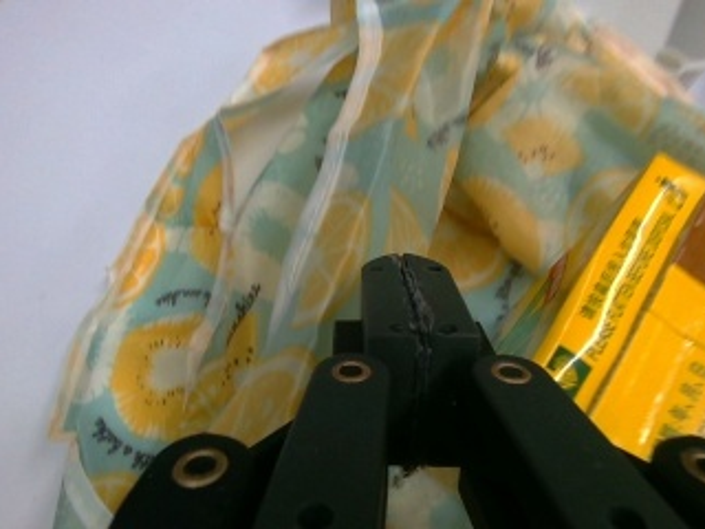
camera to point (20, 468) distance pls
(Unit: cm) approx. 16.5 cm
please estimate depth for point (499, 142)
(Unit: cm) approx. 17.6 cm
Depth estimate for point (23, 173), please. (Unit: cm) approx. 21.8 cm
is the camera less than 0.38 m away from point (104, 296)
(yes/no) yes
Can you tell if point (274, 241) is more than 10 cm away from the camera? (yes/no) yes
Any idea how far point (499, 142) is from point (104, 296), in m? approx. 0.163 m
